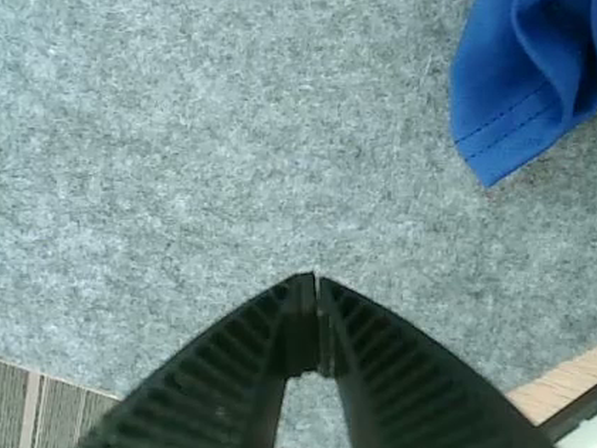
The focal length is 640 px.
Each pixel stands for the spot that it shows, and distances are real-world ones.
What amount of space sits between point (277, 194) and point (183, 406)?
0.405 ft

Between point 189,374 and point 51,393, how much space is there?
3.611 ft

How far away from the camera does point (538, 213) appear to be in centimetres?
19.5

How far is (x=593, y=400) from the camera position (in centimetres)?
21.4

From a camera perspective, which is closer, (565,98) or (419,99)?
(565,98)

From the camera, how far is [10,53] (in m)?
0.215

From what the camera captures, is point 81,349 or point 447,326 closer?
point 447,326

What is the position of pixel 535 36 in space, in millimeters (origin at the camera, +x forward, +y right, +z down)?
(154, 59, -47)

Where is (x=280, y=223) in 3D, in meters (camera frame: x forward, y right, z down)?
(0.215, -0.006, 0.000)

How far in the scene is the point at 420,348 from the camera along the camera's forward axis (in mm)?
102

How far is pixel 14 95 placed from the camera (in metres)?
0.220

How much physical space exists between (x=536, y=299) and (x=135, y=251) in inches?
5.40

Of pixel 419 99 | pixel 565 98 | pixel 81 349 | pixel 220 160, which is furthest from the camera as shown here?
pixel 81 349

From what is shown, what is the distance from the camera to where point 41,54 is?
21.3 centimetres

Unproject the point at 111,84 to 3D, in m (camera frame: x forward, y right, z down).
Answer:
(0.211, -0.060, -0.045)

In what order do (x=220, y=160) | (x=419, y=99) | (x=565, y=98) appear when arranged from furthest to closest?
(x=220, y=160), (x=419, y=99), (x=565, y=98)

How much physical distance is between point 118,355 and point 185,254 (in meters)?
0.051

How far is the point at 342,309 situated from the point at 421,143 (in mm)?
93

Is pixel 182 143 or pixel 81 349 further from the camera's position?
pixel 81 349

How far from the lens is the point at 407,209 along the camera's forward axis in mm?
204

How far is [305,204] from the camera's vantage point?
0.692 ft

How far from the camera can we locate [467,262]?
206 millimetres

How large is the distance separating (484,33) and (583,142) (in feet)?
0.158
